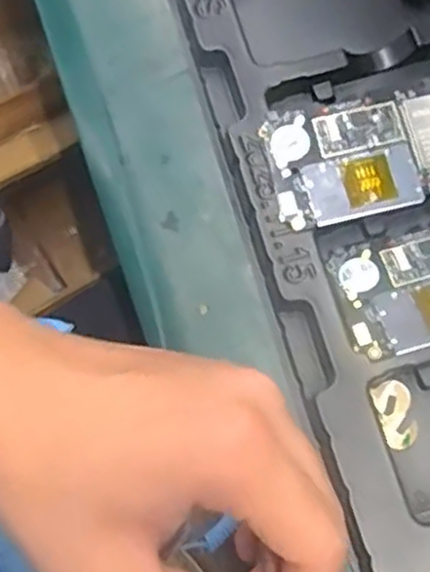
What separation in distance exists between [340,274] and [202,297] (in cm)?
7.3

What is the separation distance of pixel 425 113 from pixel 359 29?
6.6 centimetres

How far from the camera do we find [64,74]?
42.4 centimetres

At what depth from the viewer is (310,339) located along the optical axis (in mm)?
362

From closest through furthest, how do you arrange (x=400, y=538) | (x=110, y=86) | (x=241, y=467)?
1. (x=241, y=467)
2. (x=400, y=538)
3. (x=110, y=86)

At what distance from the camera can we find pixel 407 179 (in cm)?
37.0

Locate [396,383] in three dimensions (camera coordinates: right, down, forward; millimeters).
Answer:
(91, 49, 362)

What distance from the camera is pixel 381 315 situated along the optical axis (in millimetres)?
355

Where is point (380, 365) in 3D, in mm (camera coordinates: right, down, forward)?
(80, 39, 349)

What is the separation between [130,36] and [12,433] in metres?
0.27

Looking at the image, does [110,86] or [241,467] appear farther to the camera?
[110,86]

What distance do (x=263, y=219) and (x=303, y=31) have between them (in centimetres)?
11.4

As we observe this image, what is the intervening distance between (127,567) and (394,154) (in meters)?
0.25

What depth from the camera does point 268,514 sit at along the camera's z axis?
215 millimetres

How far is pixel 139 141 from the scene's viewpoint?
40.3 centimetres

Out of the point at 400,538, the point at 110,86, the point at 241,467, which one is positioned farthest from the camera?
the point at 110,86

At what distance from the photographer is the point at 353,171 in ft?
1.22

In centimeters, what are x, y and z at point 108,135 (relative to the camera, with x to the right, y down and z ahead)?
(-5.8, -8.2, 41.0)

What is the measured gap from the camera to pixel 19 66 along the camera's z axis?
1223 millimetres

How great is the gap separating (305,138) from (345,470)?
0.17 metres

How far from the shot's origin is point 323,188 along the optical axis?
37.1cm

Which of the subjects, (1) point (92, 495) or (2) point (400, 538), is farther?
(2) point (400, 538)
